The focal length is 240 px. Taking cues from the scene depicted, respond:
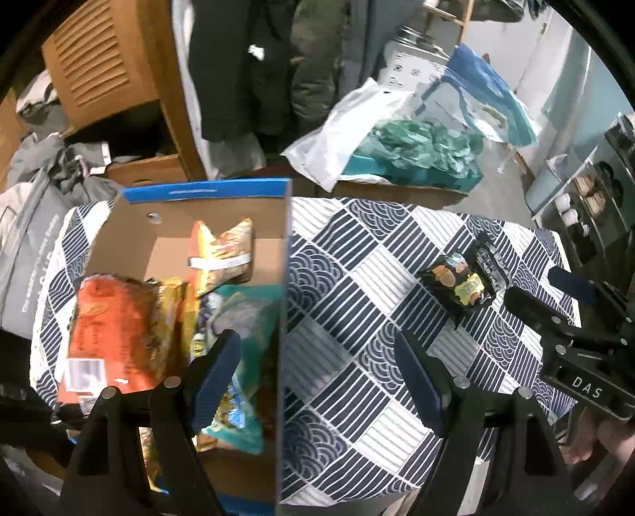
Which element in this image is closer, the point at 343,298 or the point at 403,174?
the point at 343,298

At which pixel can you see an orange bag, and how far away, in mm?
(119, 330), 135 mm

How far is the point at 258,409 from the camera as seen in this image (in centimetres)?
16.8

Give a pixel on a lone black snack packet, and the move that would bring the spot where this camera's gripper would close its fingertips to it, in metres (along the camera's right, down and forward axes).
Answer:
(462,280), offset (0.209, -0.016, 0.170)

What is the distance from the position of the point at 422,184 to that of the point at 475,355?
1.189 feet

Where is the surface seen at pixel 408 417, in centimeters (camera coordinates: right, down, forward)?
(11.3, 18.3, 24.0)

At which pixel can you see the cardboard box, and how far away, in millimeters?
[206, 195], 243 millimeters

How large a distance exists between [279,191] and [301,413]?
9.47 inches

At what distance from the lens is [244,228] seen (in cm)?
26.1

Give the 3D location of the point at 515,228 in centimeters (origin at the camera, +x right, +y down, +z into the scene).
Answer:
(40.4, -7.7, 36.5)

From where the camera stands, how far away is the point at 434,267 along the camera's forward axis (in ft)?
1.051

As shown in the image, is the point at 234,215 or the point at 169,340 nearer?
the point at 169,340

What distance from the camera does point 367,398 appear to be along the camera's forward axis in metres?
0.244

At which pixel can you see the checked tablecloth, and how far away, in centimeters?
(357,278), 30.1 centimeters

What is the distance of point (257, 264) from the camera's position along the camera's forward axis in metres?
0.313

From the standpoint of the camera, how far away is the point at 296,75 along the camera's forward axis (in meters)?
0.344

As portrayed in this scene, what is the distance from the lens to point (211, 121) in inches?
16.33

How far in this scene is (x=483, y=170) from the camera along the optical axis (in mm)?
430

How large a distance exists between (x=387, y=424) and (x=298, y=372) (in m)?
0.126

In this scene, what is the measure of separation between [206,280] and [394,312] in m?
0.226

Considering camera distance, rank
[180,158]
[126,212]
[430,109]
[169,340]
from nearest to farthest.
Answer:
[169,340]
[126,212]
[430,109]
[180,158]

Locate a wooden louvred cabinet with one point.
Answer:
(103, 68)

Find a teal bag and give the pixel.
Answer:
(246, 318)
